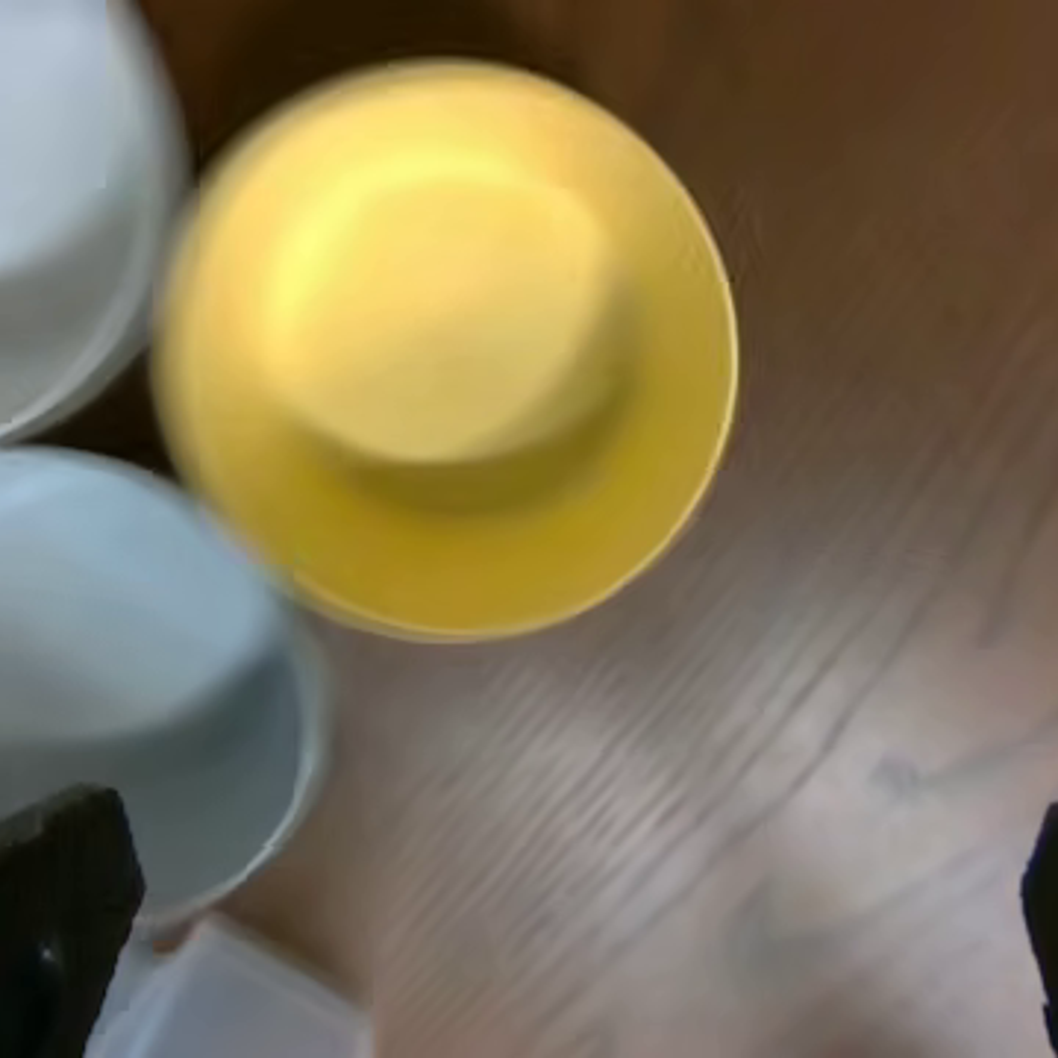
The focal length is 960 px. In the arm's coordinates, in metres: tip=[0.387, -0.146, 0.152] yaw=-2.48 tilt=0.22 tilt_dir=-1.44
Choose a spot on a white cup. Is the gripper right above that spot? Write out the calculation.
White cup: at (19, 636)
Spot straight below the gripper: (503, 524)
Offset right in the picture ≈ -0.125 m
Offset up in the picture ≈ -0.030 m
Picture right, in the arm's axes = (cos(yaw), sin(yaw)) = (cos(-2.48), sin(-2.48)) = (-0.789, -0.614)
Picture up, in the arm's axes = (-sin(yaw), cos(yaw)) = (0.614, -0.789)
Move = offset right · picture right + offset up · picture up = -0.125 · (-0.789, -0.614) + (-0.030) · (0.614, -0.789) = (0.080, 0.100) m
New position = tip + move = (0.387, -0.146) + (0.080, 0.100) = (0.467, -0.046) m
Length of the move = √(0.080² + 0.100²) = 0.128 m
Lined up (within 0.02 m)? 0.128 ≥ 0.02, so no
